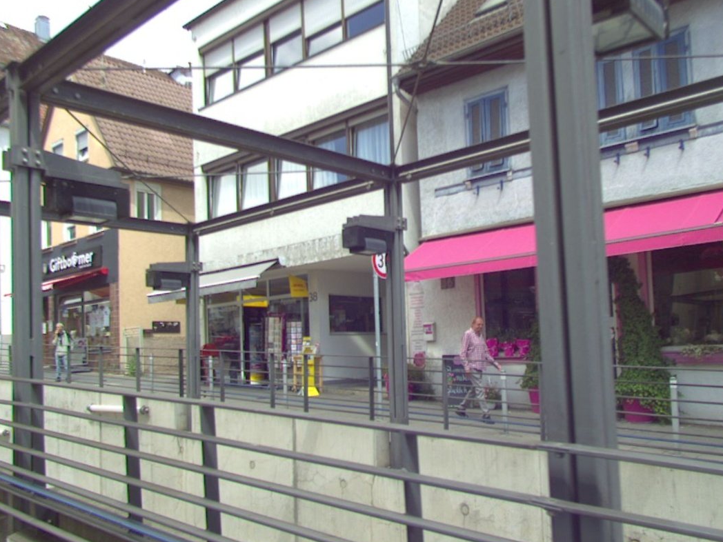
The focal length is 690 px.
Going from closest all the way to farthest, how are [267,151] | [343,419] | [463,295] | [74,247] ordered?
[267,151], [343,419], [463,295], [74,247]

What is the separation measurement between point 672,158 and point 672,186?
0.44m

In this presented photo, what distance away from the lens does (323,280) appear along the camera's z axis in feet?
54.9

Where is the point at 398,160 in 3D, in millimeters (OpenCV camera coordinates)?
(304, -869, 5646)

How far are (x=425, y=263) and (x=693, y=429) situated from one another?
205 inches

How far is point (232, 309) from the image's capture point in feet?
62.7

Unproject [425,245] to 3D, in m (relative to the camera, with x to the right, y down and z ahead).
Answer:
(1.29, -0.49, 13.95)

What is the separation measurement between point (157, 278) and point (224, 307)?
480 inches

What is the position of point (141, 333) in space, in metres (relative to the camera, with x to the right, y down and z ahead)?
(-7.07, 1.97, 22.17)

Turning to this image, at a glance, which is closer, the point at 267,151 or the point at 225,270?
the point at 267,151

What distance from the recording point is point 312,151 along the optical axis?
16.6 ft

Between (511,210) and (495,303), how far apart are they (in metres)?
3.05

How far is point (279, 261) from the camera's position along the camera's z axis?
15824mm

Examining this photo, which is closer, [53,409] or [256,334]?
[53,409]

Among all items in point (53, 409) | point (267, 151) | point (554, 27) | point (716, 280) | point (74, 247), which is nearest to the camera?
point (554, 27)

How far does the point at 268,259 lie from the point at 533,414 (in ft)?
24.6

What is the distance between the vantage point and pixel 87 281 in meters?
24.4

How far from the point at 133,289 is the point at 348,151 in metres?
19.7

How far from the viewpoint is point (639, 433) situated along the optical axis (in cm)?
962

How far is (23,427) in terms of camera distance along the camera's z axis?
408 inches

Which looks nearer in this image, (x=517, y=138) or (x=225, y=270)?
(x=517, y=138)

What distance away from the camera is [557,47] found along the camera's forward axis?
4.70 feet

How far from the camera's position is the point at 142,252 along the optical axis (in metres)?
23.8
